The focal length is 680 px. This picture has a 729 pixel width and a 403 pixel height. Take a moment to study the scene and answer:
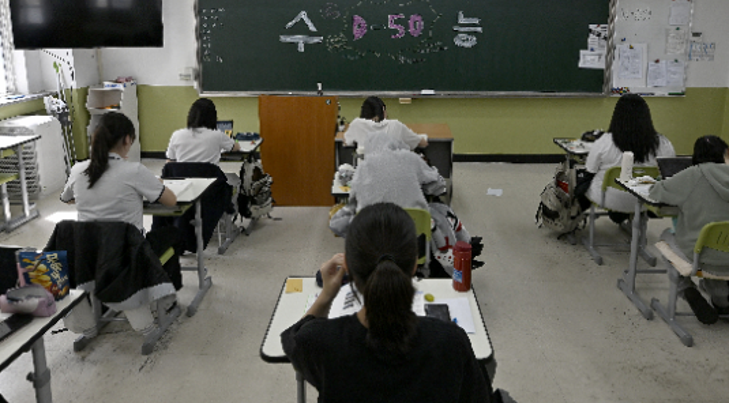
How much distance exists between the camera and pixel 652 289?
4376 mm

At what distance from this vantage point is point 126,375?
3.40 metres

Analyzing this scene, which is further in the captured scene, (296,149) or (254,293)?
(296,149)

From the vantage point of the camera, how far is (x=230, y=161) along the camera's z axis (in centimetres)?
562

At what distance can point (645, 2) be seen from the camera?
761cm

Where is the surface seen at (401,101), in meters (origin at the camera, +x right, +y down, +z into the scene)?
(0.43, -1.17, 7.97)

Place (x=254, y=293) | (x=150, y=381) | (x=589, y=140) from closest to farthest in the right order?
1. (x=150, y=381)
2. (x=254, y=293)
3. (x=589, y=140)

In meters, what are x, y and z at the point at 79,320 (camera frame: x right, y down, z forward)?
(-1.45, 0.61, 3.51)

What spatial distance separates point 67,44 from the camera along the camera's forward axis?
6.48 metres

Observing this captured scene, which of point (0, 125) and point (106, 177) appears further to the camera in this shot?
point (0, 125)

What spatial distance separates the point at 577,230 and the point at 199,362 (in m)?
3.24

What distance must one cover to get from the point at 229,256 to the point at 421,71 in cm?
374

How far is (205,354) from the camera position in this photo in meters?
3.59

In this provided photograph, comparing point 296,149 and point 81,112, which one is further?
point 81,112

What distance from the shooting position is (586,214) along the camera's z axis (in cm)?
529

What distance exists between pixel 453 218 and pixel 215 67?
4.83 m

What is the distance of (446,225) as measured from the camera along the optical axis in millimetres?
3843

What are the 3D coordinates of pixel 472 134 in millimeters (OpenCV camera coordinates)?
(1292, -808, 8150)

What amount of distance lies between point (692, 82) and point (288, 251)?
216 inches

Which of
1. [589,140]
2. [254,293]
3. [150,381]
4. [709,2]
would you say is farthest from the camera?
[709,2]

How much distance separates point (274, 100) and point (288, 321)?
3.87m

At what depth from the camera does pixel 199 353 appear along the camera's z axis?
3.61 metres

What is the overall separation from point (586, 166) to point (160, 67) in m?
5.29
